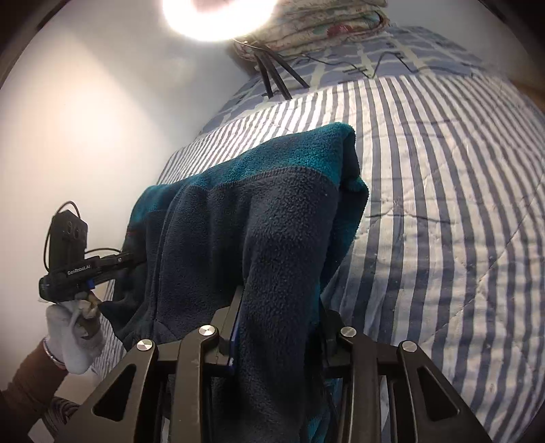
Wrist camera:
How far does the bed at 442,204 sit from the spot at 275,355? roughly 19.7 centimetres
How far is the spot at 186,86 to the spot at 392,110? Just about 70.8 centimetres.
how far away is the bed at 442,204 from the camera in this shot Estimated at 15.1 centimetres.
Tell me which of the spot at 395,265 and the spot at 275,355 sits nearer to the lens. It looks like the spot at 275,355 is nearer.
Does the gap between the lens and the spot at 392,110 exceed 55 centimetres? nope
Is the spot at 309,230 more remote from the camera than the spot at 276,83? nope
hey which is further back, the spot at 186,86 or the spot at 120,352 The farther one is the spot at 186,86.
